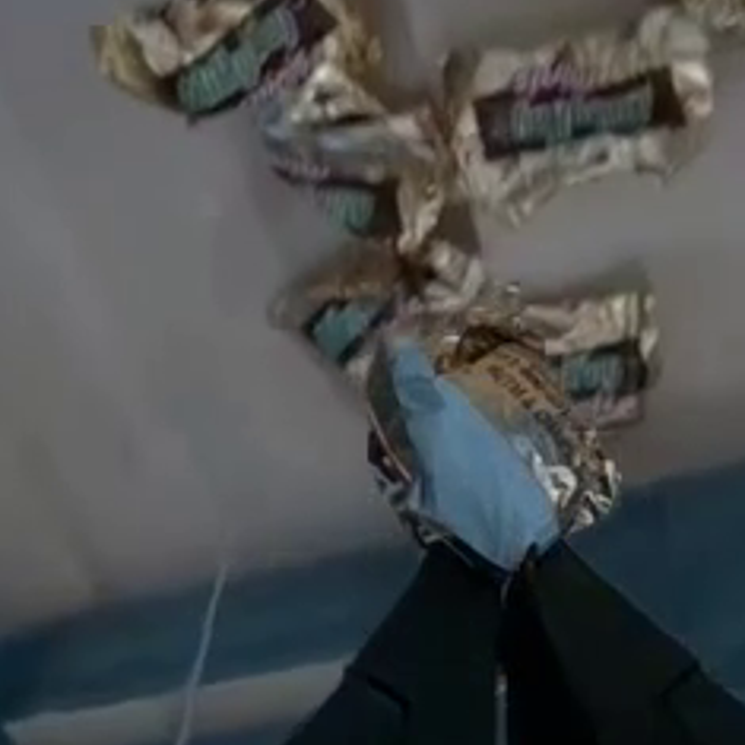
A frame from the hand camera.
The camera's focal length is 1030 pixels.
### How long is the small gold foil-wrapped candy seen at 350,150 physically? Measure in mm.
40 mm

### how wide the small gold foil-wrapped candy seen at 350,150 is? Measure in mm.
25 mm

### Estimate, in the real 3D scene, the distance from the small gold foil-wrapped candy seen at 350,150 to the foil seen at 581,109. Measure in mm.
47 mm

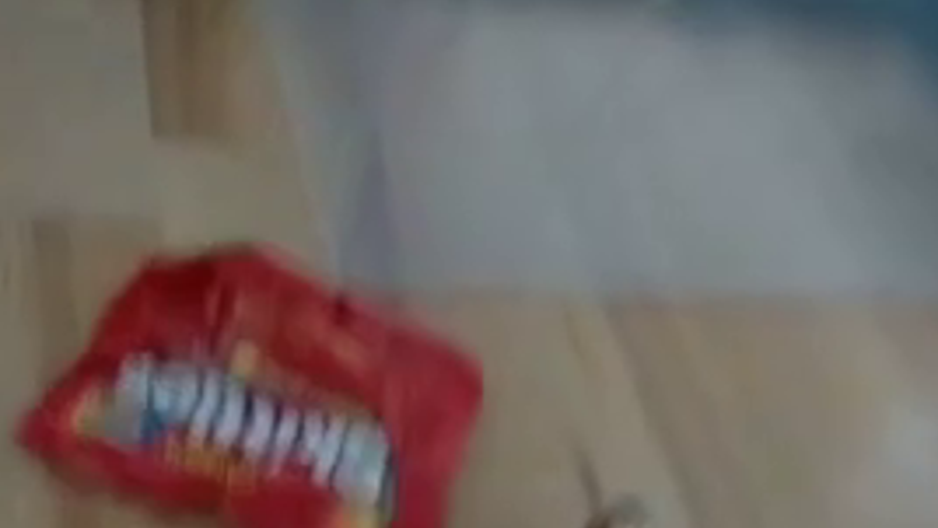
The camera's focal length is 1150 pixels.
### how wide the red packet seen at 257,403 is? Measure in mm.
80 mm

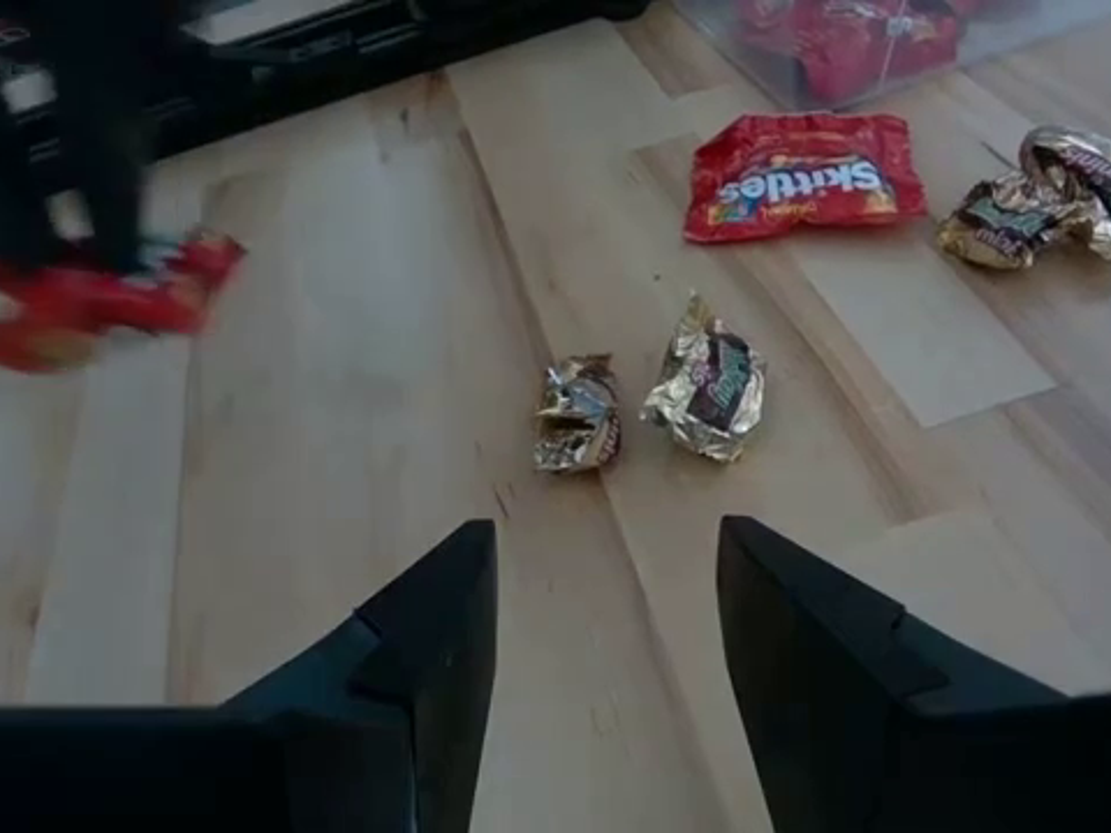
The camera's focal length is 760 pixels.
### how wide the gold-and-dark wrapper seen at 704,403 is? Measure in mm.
31 mm

